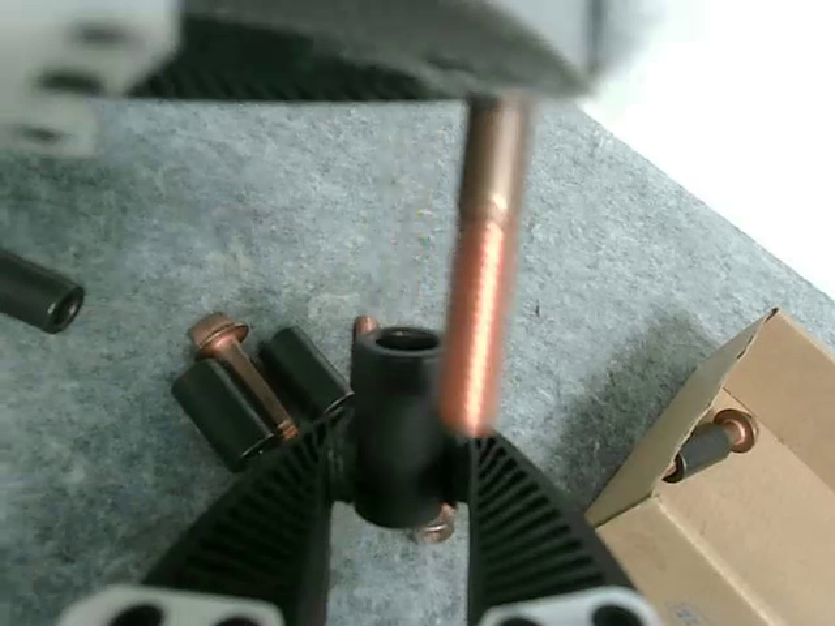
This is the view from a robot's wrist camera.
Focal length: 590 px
Question: Estimate the distance between the camera and the copper bolt at 500,123. Use cm. Just the number.
Answer: 7.4

Question: So how long's the copper bolt at 500,123? Use cm. Just the number.
Answer: 4.2

